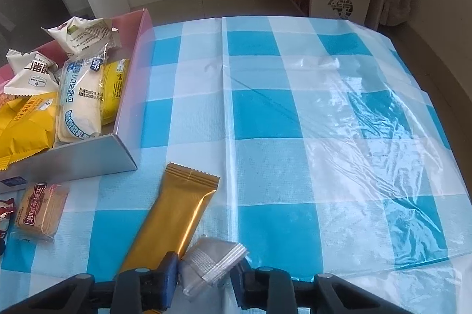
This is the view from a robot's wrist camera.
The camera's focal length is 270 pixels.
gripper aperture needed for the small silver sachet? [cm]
3.3 centimeters
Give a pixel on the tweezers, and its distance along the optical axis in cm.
I can't find the tweezers in this picture.
